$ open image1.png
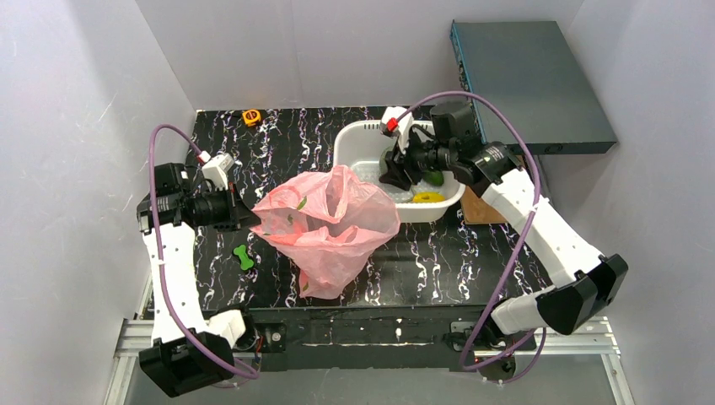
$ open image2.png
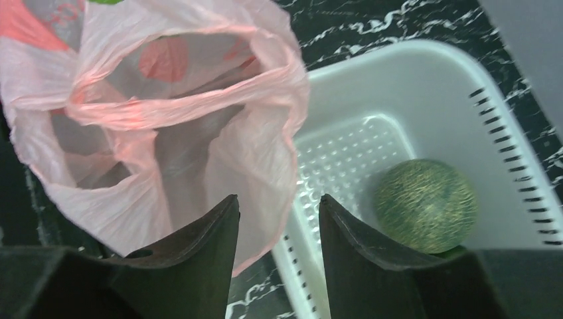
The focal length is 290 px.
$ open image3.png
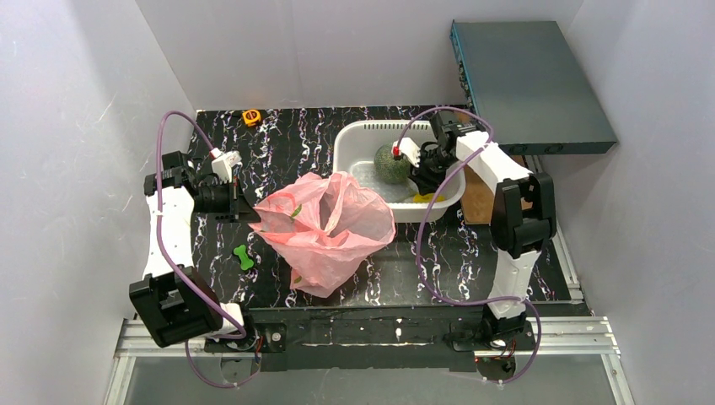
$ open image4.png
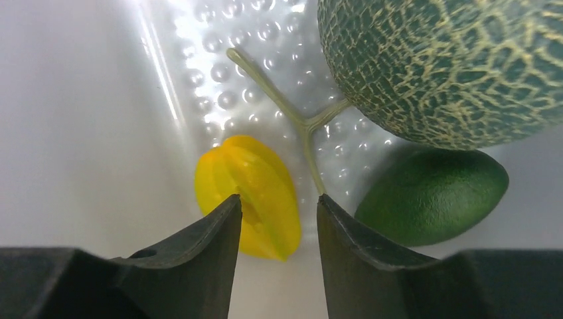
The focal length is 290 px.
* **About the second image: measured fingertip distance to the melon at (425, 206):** 24cm.
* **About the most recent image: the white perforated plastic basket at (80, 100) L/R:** Left.
